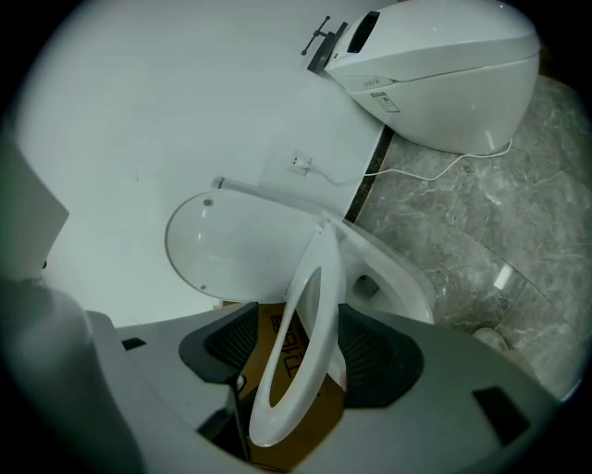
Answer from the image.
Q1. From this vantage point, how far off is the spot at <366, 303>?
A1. 50 centimetres

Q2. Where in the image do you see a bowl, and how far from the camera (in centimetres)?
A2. <398, 282>, 22 centimetres

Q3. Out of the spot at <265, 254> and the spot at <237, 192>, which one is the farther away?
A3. The spot at <265, 254>

